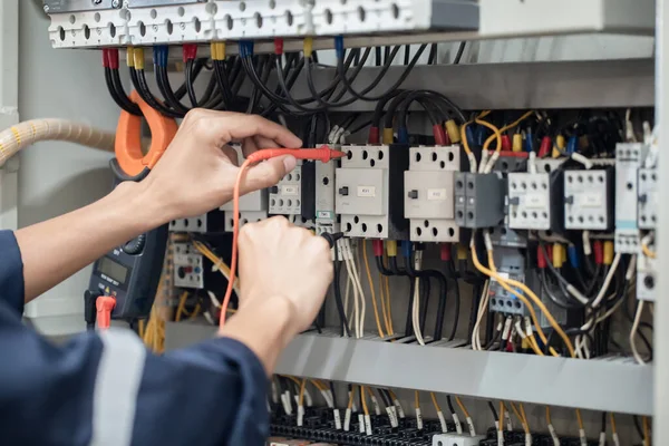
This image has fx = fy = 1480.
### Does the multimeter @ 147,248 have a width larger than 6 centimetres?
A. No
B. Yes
B

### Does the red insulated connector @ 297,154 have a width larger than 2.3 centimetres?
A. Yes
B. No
B

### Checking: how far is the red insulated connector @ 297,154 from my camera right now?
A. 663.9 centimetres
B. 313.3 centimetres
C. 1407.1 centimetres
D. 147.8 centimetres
D

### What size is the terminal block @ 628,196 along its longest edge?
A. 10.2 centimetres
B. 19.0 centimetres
A

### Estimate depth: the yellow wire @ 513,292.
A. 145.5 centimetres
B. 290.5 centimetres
A

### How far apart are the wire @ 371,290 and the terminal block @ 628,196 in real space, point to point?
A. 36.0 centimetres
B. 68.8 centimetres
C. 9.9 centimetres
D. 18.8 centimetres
A

